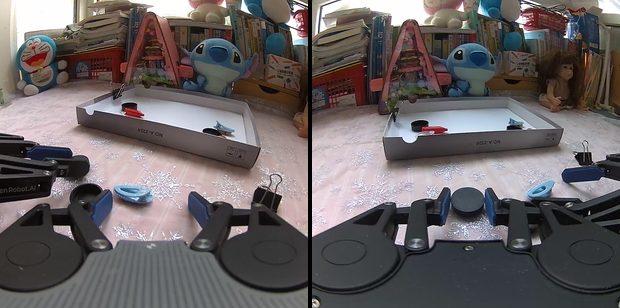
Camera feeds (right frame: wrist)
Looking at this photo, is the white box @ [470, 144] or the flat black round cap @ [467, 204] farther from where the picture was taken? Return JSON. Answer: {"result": "white box"}
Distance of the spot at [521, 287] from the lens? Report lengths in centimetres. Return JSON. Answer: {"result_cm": 3.9}
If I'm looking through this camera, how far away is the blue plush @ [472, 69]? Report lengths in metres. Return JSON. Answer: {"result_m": 0.432}
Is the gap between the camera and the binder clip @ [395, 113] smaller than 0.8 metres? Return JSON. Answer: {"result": true}
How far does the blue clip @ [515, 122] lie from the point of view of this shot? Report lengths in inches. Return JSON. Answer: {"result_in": 14.1}
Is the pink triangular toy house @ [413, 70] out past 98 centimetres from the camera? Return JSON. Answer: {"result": false}
